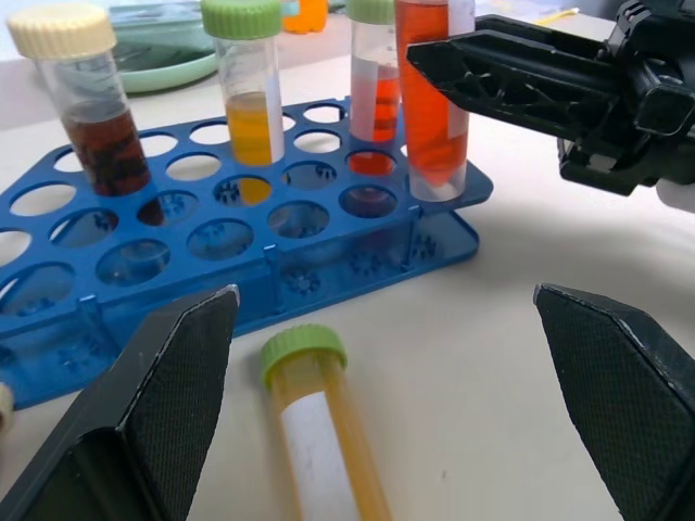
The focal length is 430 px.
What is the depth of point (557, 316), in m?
0.092
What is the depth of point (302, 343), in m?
0.165
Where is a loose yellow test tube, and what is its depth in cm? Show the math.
Pixel: (320, 433)
Endpoints: (283, 439), (358, 419)
Size in pixels = √((358 - 283)² + (439 - 419)²) = 78 px
Real size ≈ 2.7 cm
Distance from the camera = focal length × real size / size in pixels = 430 × 2.7 / 78 = 14.9 cm
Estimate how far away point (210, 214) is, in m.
0.199
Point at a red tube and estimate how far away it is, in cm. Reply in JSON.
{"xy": [374, 98], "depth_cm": 23.2}
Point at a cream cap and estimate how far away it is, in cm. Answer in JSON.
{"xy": [63, 33], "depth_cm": 16.0}
